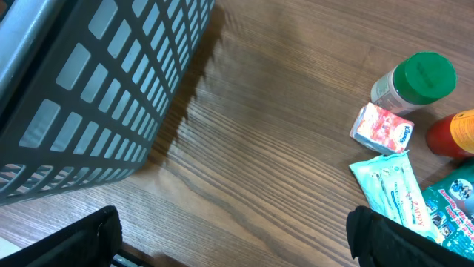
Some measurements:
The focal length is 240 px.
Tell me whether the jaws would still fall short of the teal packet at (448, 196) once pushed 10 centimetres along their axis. yep
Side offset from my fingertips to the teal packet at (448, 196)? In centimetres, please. 29.5 centimetres right
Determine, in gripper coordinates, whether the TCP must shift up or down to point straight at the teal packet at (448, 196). down
